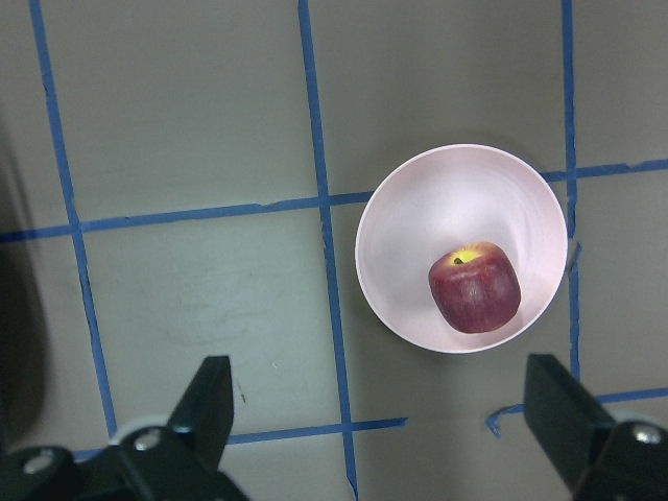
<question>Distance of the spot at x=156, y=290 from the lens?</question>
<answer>around 18.7 inches</answer>
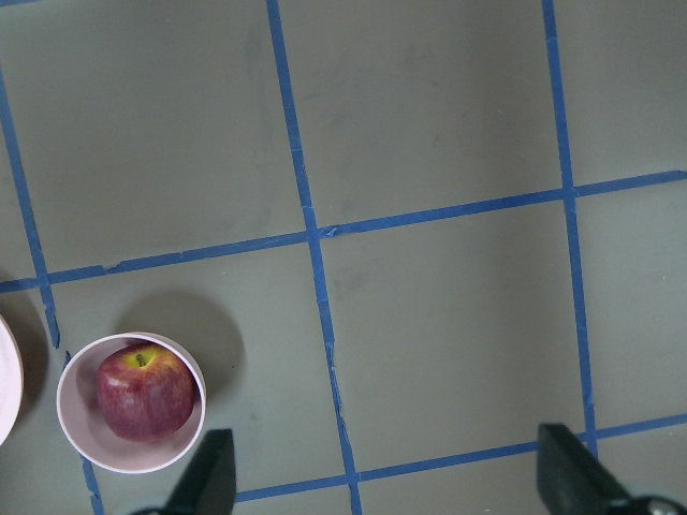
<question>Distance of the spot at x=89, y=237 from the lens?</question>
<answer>around 17.3 inches</answer>
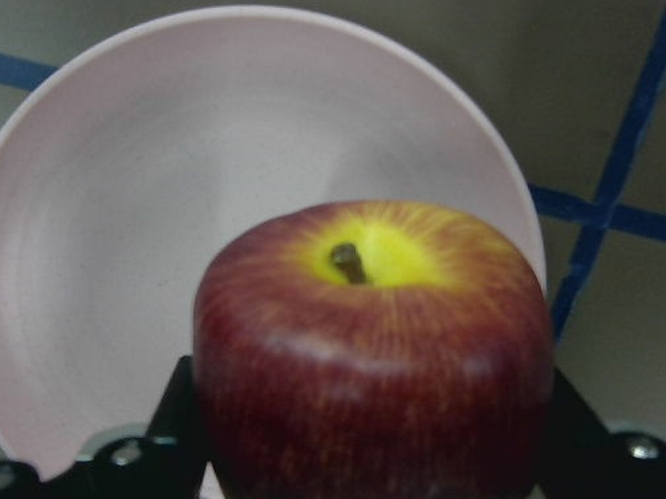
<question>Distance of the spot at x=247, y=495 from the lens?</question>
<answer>around 3.4 inches</answer>
